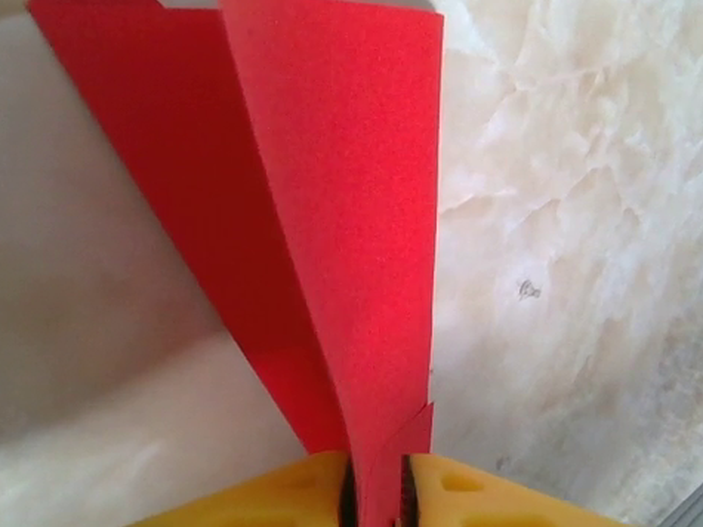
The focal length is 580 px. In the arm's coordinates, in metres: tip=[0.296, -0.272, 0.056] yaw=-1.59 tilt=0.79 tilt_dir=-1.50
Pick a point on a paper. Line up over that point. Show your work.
Paper: at (342, 176)
Going straight down, the gripper lands at: (237, 377)
Error right in the picture ~ 0.019 m
Error up in the picture ~ 0.041 m
Picture right, in the arm's axes = (cos(yaw), sin(yaw)) = (cos(-1.59), sin(-1.59)) = (-0.019, -1.000)
Picture up, in the arm's axes = (-sin(yaw), cos(yaw)) = (1.000, -0.019)
Move = error right * picture right + error up * picture up = 0.019 * (-0.019, -1.000) + 0.041 * (1.000, -0.019) = (0.041, -0.020) m
Goal = tip + move = (0.296, -0.272) + (0.041, -0.020) = (0.337, -0.292) m
Length of the move = sqrt(0.041**2 + (-0.020)**2) = 0.046 m
Already lined up (within 0.02 m)? 0.046 >= 0.02, so no
